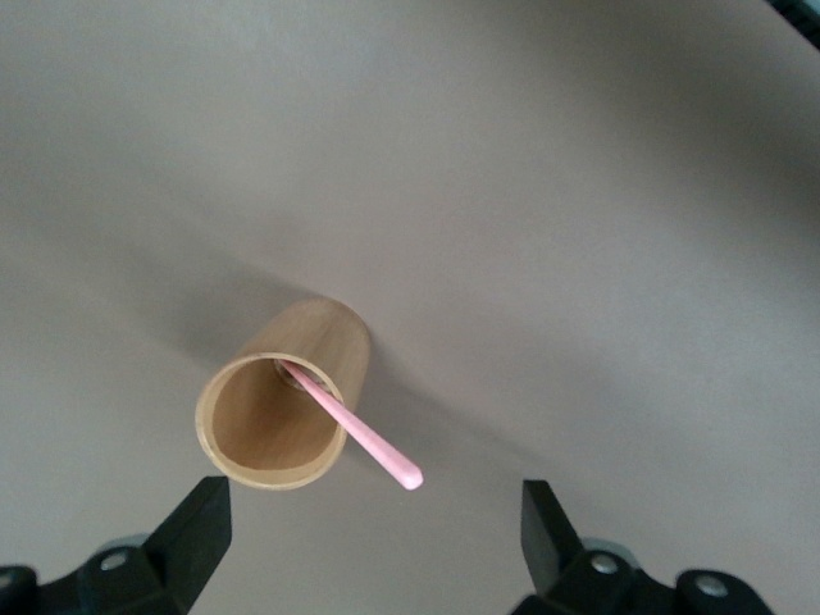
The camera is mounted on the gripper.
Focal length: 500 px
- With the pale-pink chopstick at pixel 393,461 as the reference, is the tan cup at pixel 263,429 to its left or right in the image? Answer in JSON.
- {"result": "left"}
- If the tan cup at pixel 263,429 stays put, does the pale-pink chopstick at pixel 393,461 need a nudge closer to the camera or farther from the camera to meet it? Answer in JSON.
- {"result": "farther"}
